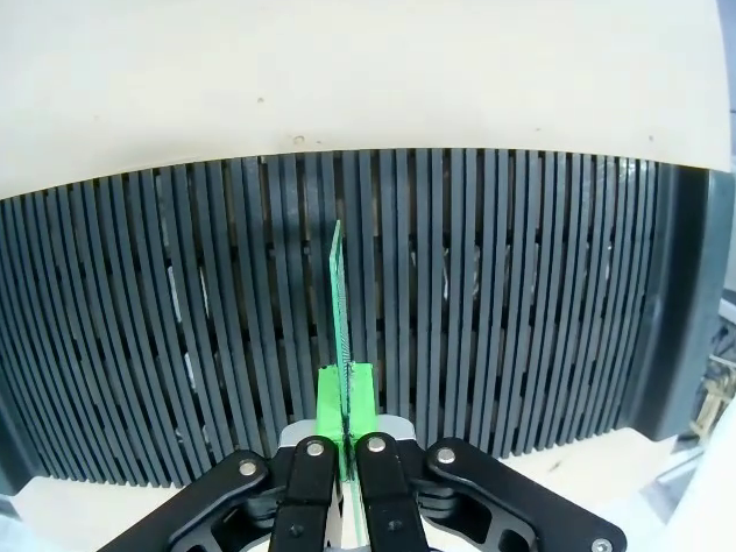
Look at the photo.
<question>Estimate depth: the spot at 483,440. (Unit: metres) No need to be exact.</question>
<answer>Approximately 0.22m.</answer>
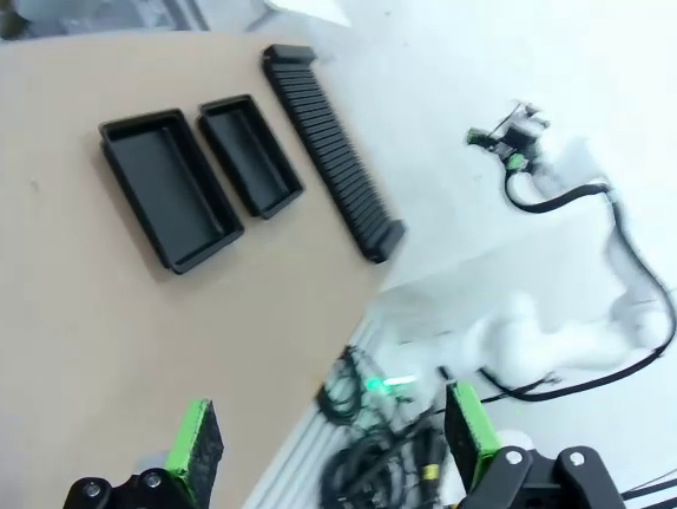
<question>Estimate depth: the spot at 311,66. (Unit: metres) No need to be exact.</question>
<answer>Approximately 0.98m.</answer>
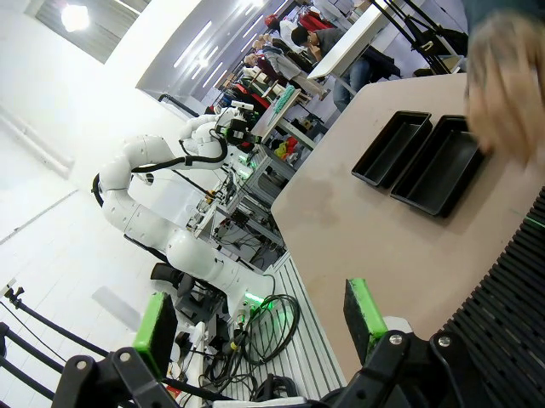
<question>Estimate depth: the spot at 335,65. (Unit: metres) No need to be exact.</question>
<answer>Approximately 1.80m.</answer>
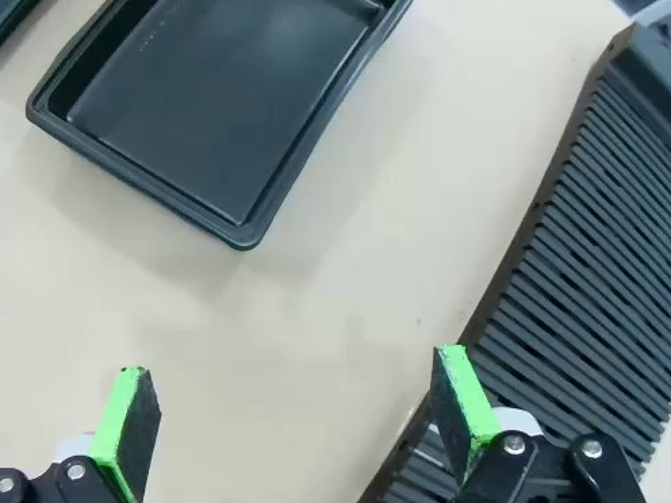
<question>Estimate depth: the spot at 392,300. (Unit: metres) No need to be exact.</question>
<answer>Approximately 0.26m.</answer>
